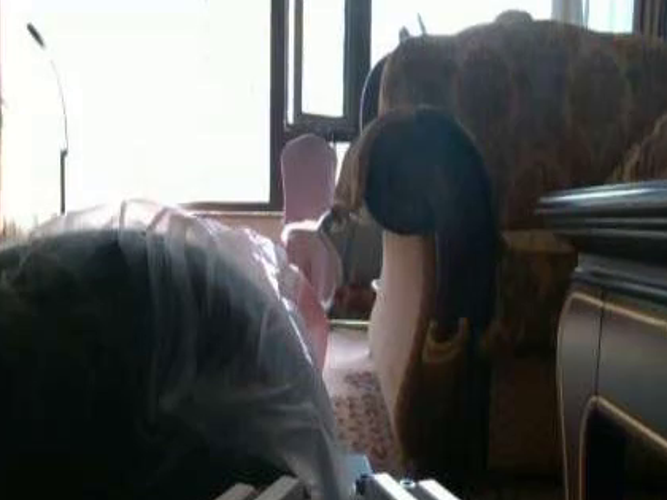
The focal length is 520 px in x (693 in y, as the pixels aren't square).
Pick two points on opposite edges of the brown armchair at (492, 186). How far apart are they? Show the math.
Physical size ≈ 119.7 cm
Edges: (404, 454), (546, 23)
Size in pixels = √((546 − 404)² + (454 − 23)²) = 454 px
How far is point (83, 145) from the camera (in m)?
3.742
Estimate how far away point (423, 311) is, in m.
1.188
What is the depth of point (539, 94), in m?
1.638
